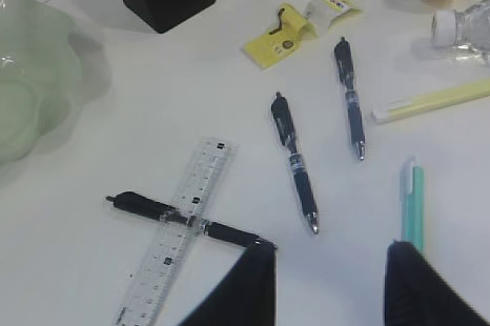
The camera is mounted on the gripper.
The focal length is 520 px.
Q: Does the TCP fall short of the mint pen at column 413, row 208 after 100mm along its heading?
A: Yes
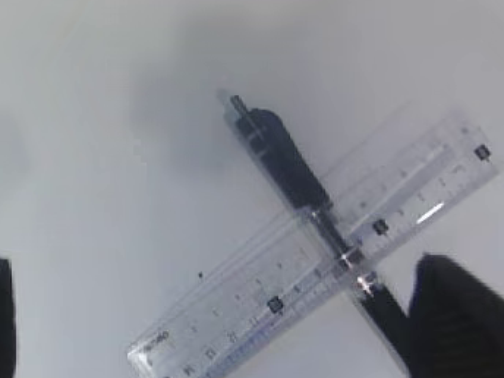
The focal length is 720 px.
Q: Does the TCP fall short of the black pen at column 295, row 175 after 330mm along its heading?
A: No
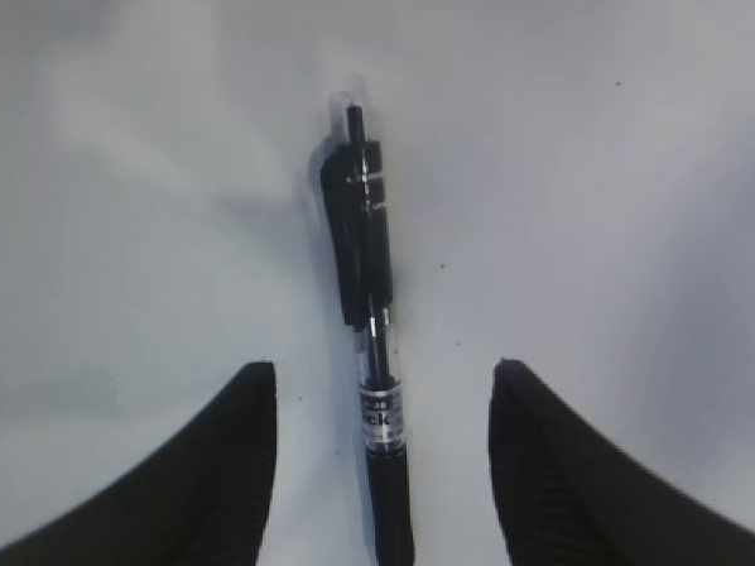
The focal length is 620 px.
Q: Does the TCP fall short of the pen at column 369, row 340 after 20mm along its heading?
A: Yes
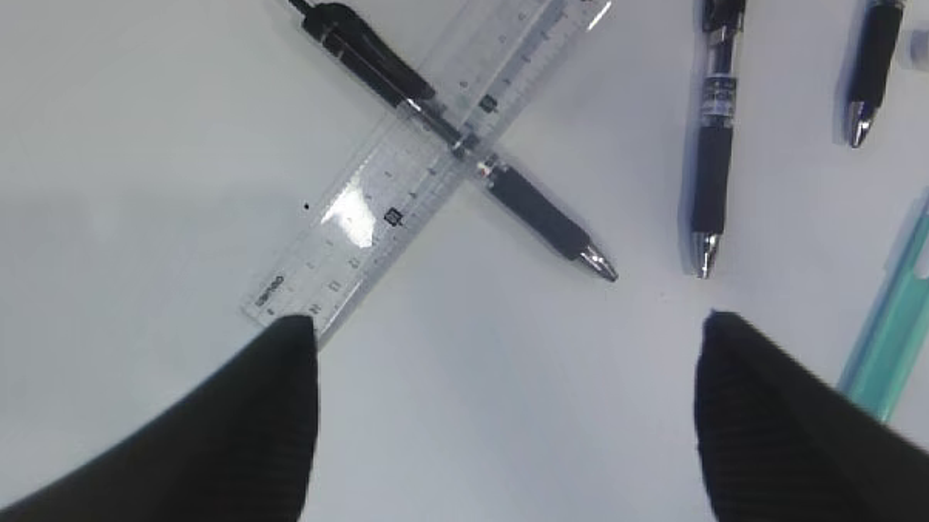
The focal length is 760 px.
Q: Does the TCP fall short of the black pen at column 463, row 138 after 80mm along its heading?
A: Yes
